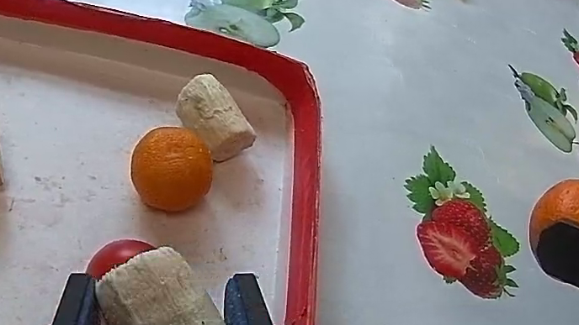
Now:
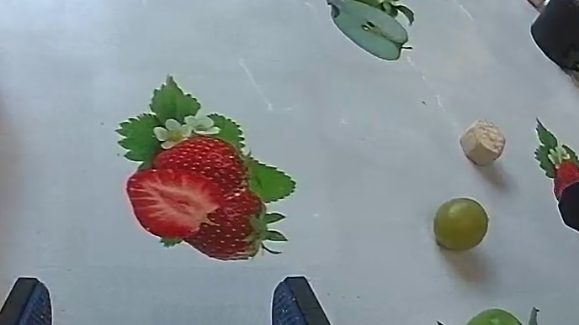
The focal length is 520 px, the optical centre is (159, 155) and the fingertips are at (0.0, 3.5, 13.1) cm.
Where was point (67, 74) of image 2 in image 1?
[355, 130]
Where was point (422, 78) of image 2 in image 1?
out of view
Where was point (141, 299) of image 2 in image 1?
out of view
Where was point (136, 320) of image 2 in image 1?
out of view
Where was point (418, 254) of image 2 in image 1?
out of view
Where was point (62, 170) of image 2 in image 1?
[370, 212]
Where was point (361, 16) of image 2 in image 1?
[544, 111]
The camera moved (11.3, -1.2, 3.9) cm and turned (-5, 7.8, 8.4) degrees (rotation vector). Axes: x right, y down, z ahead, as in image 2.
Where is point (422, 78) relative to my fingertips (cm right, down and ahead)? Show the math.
Same point in image 1: out of view, so can't triangulate
Depth ≈ 29.5 cm
Right of the camera ≈ 16.6 cm
Down from the camera ≈ -4.9 cm
Offset = (right, down, depth) - fingertips = (16.6, -4.9, 29.5) - (0.0, 3.5, 13.1) = (16.6, -8.4, 16.4) cm
Would closing now pinch that exact spot? no
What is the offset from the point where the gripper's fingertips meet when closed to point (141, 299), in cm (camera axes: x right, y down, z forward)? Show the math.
Same point in image 1: out of view, so can't triangulate
Depth ≈ 18.8 cm
Right of the camera ≈ -0.7 cm
Down from the camera ≈ 5.4 cm
Offset = (right, down, depth) - fingertips = (-0.7, 5.4, 18.8) - (0.0, 3.5, 13.1) = (-0.7, 1.9, 5.7) cm
Would closing now pinch that exact spot? no
